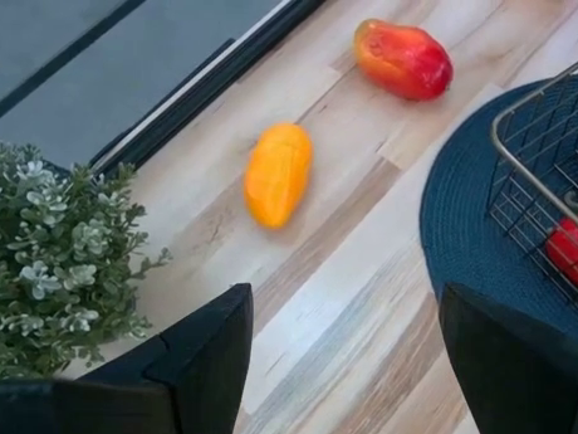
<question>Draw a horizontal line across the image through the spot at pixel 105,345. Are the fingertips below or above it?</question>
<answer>above</answer>
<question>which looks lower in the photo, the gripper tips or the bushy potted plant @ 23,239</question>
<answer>the gripper tips</answer>
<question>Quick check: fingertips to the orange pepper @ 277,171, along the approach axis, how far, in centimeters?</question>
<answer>27.6 cm</answer>
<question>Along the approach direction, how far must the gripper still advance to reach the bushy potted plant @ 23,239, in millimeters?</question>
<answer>117 mm</answer>
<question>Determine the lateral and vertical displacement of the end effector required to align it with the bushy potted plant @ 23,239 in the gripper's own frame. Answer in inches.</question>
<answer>6.8 in to the left, 1.1 in down</answer>
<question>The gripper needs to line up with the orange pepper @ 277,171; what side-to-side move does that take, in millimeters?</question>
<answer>40 mm to the left</answer>
